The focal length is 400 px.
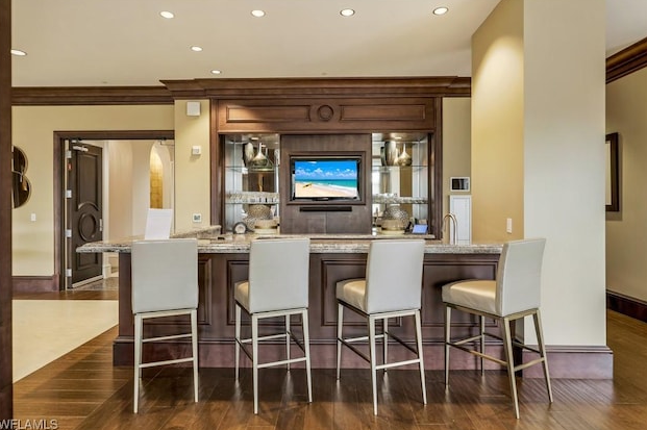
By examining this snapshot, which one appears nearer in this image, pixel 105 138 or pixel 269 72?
pixel 269 72

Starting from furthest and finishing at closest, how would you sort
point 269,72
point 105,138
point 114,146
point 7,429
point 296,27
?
point 114,146 → point 105,138 → point 269,72 → point 296,27 → point 7,429

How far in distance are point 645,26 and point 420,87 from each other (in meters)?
2.26

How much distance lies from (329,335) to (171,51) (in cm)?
331

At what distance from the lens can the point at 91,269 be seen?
658 cm

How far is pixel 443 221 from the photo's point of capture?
5.21 metres

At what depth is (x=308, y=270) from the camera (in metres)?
2.84

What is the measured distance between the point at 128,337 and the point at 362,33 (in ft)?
10.9

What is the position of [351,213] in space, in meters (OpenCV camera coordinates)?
(0.37, -0.01, 5.37)

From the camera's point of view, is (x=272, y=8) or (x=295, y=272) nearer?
(x=295, y=272)

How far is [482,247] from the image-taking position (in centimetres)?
281

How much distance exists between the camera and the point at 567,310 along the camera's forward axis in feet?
9.64

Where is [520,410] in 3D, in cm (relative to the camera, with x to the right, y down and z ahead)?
(118, 117, 243)

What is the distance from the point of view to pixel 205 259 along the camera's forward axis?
3.04m

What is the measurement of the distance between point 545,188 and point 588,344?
117cm

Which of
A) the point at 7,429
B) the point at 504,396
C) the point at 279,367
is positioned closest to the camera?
the point at 7,429

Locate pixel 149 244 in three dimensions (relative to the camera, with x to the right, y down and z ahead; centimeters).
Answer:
(-105, 18, 242)

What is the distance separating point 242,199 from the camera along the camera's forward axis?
18.2 ft

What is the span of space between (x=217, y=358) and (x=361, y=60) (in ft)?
11.1

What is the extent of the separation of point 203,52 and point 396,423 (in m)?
3.87

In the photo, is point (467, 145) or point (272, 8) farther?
point (467, 145)

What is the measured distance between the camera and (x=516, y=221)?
300 centimetres

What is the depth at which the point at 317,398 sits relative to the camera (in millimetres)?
2576
